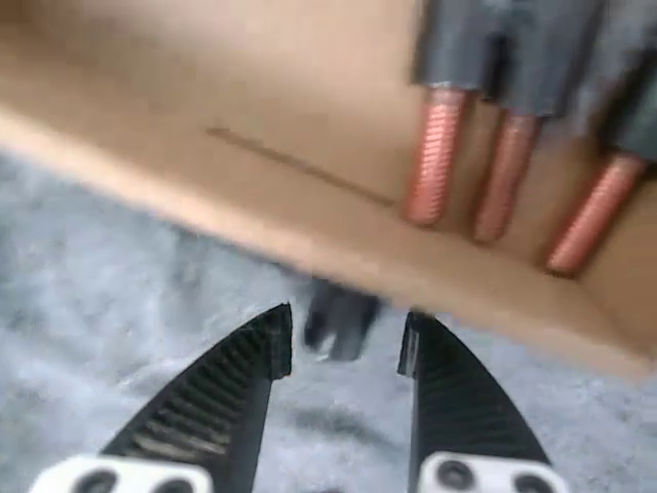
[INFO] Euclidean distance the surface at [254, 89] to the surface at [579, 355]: 0.091 meters
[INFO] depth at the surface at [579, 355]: 0.087 meters
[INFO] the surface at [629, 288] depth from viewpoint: 0.102 meters
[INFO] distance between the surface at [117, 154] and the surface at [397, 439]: 0.115 meters
